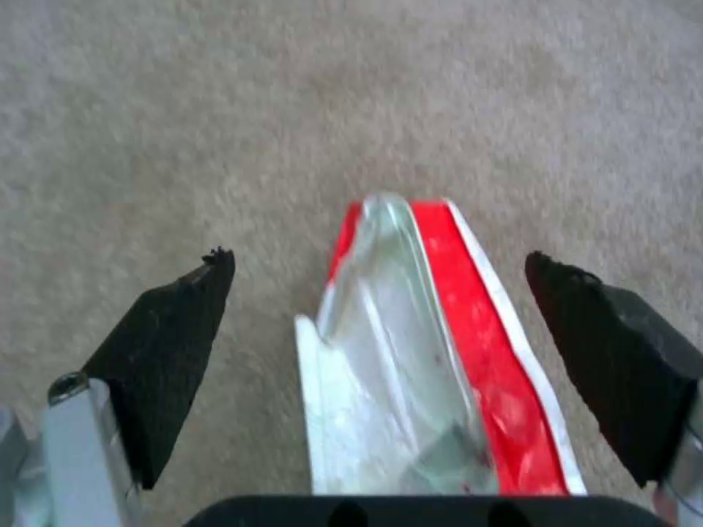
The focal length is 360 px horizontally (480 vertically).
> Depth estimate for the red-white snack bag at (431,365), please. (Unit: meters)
~0.11 meters
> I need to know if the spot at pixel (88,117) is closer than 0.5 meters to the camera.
yes
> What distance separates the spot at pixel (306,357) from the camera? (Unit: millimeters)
~157 millimeters
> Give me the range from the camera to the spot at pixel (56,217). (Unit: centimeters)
~18 centimeters
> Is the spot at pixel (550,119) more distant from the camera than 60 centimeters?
no
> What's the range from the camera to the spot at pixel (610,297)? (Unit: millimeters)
~90 millimeters
